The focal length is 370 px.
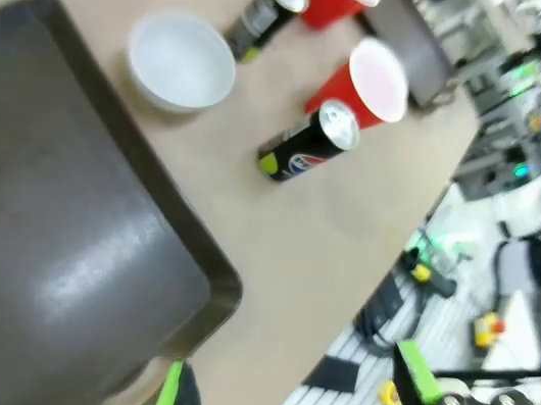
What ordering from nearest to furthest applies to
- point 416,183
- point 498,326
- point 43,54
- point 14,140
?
point 14,140 → point 43,54 → point 416,183 → point 498,326

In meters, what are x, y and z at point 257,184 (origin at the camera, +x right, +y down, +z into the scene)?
(-0.014, -0.021, 0.417)

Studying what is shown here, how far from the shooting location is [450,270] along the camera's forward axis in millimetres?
828

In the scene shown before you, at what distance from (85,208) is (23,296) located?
95 mm

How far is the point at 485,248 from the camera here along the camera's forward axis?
2.634 feet

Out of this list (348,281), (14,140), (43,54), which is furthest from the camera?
(348,281)

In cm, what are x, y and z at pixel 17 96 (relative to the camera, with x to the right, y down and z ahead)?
(-23.7, -10.2, 28.1)

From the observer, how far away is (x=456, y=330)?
85.1cm

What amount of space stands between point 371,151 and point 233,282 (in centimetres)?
32.0

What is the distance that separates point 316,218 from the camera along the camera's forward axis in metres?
0.455

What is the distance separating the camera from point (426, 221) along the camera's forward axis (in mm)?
847

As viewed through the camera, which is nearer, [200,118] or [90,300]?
[90,300]

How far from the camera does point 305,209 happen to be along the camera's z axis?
44.9cm

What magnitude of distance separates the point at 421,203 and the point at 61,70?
0.566 m

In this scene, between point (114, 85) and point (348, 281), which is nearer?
point (114, 85)

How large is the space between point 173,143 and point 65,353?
0.746 feet

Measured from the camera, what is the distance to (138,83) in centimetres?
31.8

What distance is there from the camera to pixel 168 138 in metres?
0.367

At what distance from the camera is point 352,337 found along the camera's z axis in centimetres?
63.9

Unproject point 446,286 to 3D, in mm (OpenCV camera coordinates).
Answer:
(408, 192, 777)

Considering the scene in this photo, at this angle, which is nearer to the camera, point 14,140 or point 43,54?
point 14,140

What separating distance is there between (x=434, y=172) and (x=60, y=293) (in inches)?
24.98

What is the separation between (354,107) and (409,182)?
0.247 meters
